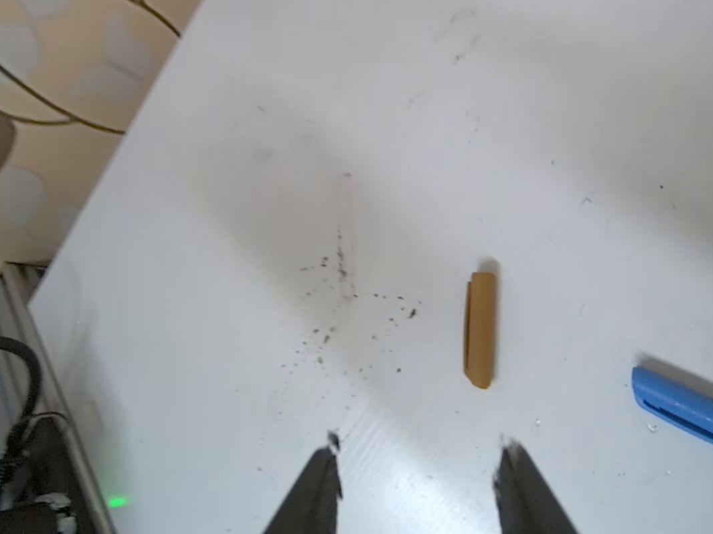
I need to know whether the tan-brown cap at x=480, y=330 is less than 9 centimeters from the hand's fingertips.
=> no
How far should I advance the hand so its fingertips are level with the blue cap at x=707, y=415?
=> about 7.3 centimeters
Test item: indicate whether the blue cap at x=707, y=415 is located left or right of the gripper.
=> right
